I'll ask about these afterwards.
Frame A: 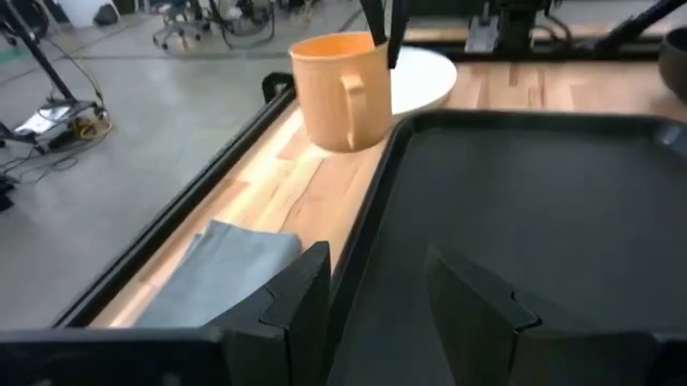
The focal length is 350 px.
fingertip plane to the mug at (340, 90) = 31cm
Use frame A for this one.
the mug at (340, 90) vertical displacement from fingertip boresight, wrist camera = up 3cm
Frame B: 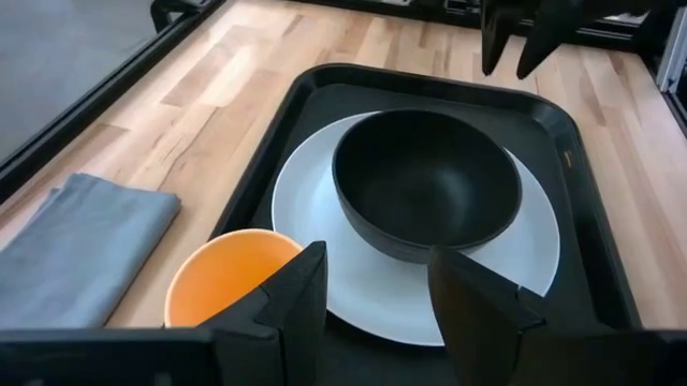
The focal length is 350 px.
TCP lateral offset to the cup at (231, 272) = left 8cm
